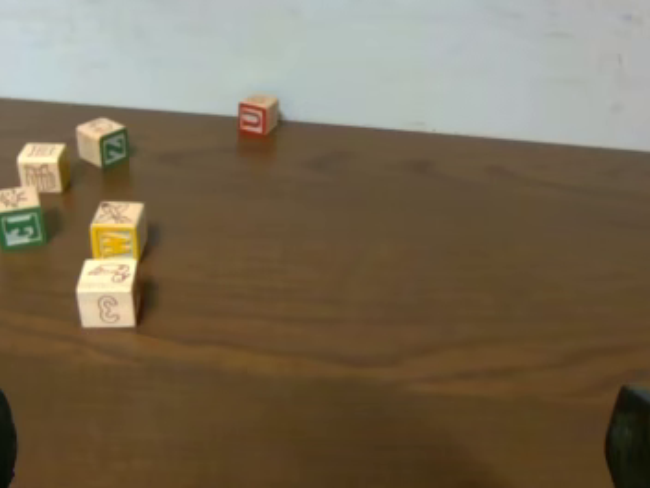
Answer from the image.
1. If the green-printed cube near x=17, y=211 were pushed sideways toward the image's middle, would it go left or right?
right
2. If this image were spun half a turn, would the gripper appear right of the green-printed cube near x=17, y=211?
no
